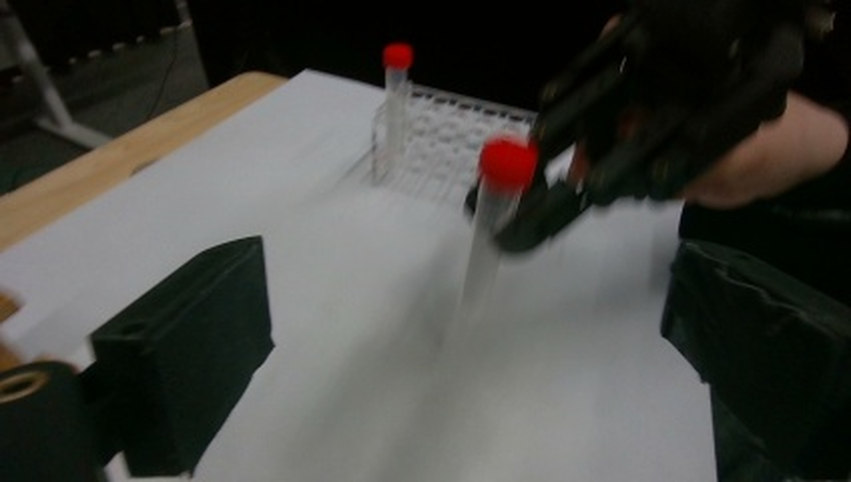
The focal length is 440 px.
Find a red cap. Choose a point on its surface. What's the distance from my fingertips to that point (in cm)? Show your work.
Where the fingertips would meet: at (465, 266), depth ~ 11.2 cm
Red cap: at (508, 155), depth ~ 15.8 cm
Ahead = object depth - fingertip depth = 15.8 - 11.2 = 4.6 cm
Right of the fingertips ~ 2.0 cm
Down from the fingertips ~ -3.8 cm
Straight-line distance = sqrt(ahead**2 + right**2 + down**2) = sqrt(4.6**2 + 2.0**2 + (-3.8)**2) = 6.3 cm
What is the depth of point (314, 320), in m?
0.301
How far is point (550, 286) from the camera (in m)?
0.341
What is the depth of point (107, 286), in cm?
30.8
